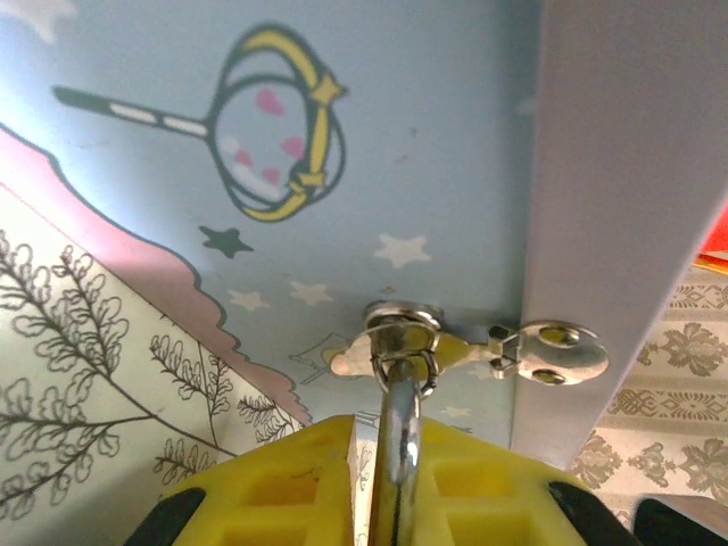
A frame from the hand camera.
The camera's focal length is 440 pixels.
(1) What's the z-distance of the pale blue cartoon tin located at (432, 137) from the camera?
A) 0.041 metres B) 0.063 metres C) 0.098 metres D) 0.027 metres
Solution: A
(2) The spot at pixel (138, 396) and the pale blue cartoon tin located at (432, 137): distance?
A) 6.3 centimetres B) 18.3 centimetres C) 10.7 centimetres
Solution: A
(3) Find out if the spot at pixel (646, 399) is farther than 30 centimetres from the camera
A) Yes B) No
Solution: A
